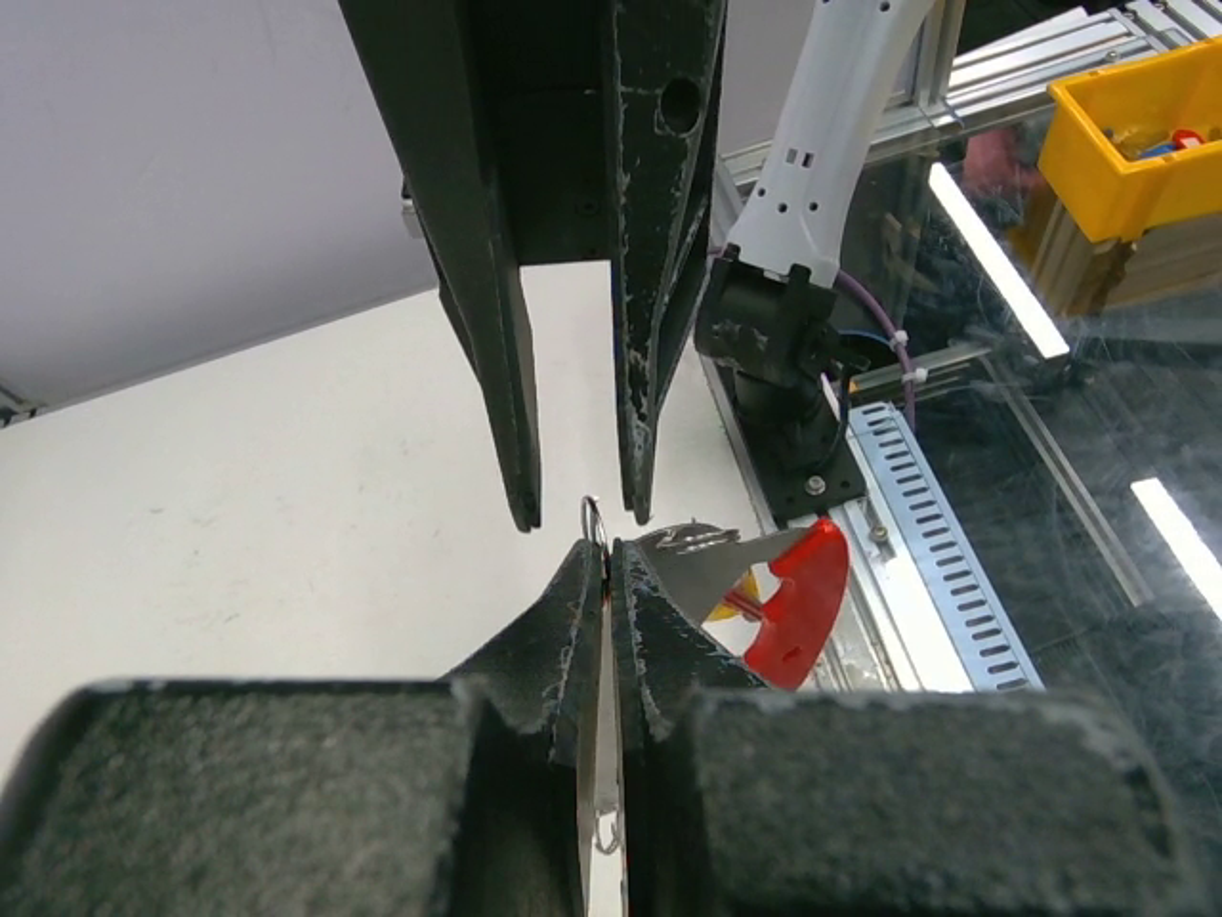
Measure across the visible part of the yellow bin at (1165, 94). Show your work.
Actual size ≈ 13.1 cm
Edge pixels: (1120, 65), (1163, 224)
Apparent size = √((1163 - 1120)² + (224 - 65)²) = 165 px
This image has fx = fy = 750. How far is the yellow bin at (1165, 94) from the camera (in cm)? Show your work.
Distance = focal length × actual size / apparent size = 750 × 13.1 / 165 = 59.5 cm
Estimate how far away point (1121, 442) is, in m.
0.511
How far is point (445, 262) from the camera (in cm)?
14.3
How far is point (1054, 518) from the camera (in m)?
0.494
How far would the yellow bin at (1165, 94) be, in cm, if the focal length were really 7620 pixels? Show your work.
Distance = focal length × actual size / apparent size = 7620 × 13.1 / 165 = 605.0 cm
